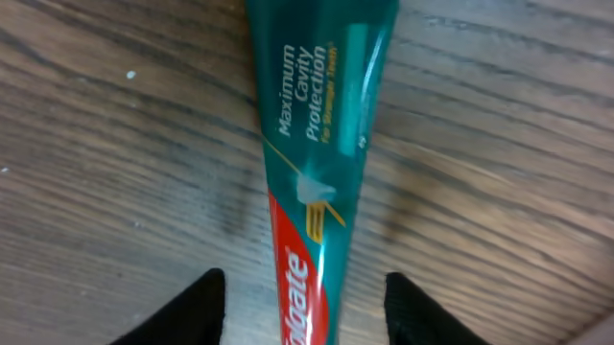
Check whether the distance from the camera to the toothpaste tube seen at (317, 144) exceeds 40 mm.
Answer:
Yep
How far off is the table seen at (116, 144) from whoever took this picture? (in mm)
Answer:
Approximately 91 mm
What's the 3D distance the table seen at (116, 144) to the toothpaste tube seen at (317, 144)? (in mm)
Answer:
Approximately 61 mm
